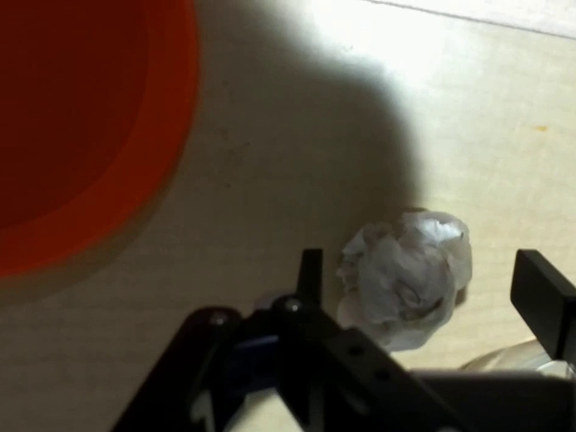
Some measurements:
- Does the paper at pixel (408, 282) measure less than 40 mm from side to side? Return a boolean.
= false
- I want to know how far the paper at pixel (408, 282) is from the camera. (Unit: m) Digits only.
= 0.17
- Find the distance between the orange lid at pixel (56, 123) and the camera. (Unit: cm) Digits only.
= 15
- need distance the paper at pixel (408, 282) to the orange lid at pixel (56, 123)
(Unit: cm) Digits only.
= 13
